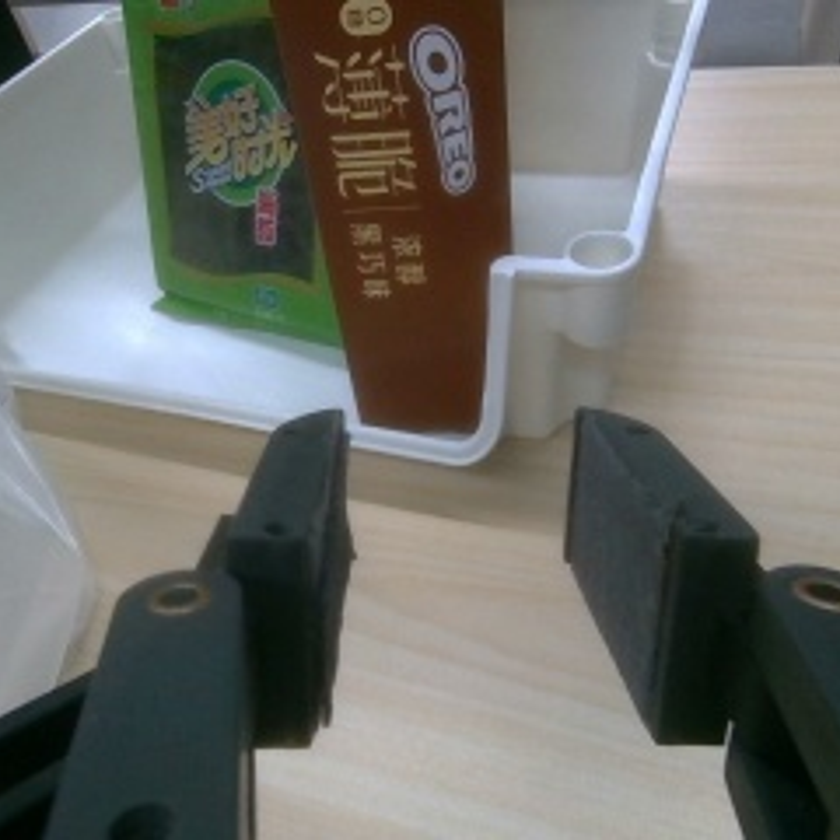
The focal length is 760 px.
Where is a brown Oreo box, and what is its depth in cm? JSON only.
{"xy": [393, 61], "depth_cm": 17.8}
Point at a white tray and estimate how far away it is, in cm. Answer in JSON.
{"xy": [1, 215], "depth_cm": 34.4}
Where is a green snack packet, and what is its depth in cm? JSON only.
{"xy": [239, 260], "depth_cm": 29.9}
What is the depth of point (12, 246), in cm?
35.1
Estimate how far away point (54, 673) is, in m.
0.223
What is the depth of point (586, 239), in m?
0.193
